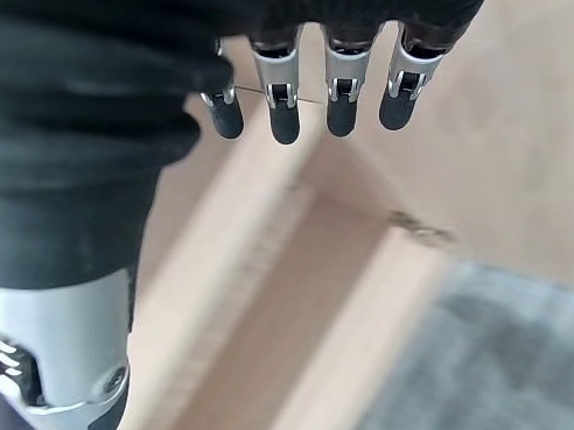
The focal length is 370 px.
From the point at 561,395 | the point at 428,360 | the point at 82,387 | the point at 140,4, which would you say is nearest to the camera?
the point at 140,4

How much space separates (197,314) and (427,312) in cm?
46.2

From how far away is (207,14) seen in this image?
0.052 m

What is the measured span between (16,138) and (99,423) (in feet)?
0.250

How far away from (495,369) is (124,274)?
0.644m

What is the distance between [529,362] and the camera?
55.1cm

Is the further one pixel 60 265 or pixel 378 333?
pixel 378 333

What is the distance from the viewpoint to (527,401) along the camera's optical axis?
0.533m

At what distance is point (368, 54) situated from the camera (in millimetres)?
129

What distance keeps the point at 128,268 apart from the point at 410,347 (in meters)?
0.656

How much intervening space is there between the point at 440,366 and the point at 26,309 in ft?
2.173

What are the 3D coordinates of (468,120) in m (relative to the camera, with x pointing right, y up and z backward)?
(0.142, 0.075, -0.298)

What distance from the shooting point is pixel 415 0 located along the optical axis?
6.6 cm

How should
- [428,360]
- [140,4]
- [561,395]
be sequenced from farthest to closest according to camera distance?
[428,360], [561,395], [140,4]

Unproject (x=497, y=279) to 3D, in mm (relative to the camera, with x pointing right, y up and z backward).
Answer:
(341, -104, -616)

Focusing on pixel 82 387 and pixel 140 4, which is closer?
pixel 140 4

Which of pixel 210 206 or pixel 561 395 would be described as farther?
pixel 561 395

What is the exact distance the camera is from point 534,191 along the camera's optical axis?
35.0cm

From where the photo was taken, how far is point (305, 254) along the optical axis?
0.717m

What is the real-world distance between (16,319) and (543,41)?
267mm

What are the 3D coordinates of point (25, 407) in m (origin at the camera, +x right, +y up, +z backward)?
(-0.055, -0.040, -0.075)

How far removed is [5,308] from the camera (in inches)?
2.39

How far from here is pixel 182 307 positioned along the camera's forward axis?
1.125 ft
